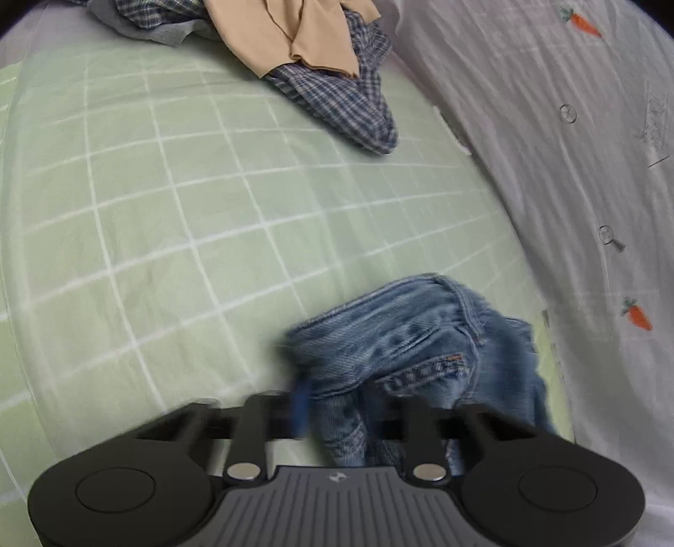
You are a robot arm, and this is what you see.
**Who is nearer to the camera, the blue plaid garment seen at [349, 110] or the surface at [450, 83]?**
the blue plaid garment seen at [349, 110]

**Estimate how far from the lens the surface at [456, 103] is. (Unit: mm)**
382 mm

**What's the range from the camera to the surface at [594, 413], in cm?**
40.2 cm

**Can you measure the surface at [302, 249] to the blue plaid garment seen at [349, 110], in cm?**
13.8 cm

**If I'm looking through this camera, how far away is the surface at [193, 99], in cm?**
16.6 cm

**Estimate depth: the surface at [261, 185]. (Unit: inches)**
7.2 in

